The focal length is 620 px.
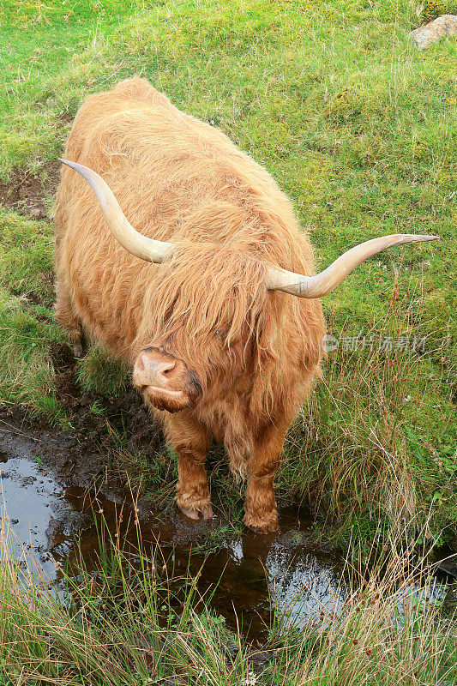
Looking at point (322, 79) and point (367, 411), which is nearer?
point (367, 411)

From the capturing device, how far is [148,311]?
287 cm

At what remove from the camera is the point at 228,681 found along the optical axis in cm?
248

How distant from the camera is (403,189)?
517 centimetres

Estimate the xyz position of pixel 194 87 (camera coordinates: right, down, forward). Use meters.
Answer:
(-0.38, -2.80, 6.80)

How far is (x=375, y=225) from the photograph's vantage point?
4984mm

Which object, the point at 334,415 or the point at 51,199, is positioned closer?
the point at 334,415

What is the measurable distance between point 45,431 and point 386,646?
8.94 feet

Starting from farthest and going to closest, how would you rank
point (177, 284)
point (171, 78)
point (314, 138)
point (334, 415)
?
point (171, 78)
point (314, 138)
point (334, 415)
point (177, 284)

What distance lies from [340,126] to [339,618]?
15.1 feet

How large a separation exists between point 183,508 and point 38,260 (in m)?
2.89

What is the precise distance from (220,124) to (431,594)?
4788 mm

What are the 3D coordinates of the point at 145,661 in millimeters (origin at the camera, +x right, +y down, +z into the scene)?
(-361, 1381, 2693)

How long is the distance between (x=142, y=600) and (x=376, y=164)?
13.2 ft

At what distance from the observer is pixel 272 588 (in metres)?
3.37

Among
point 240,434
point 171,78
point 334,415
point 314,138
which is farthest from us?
point 171,78

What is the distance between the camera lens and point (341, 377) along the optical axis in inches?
152

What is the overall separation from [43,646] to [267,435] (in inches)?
58.0

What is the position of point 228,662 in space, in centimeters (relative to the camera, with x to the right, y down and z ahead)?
(0, 145, 282)

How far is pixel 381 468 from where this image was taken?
3.59 metres

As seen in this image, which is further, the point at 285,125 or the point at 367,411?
the point at 285,125

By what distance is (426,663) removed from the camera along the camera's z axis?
99.3 inches

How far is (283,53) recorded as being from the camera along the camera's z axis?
6.80 meters
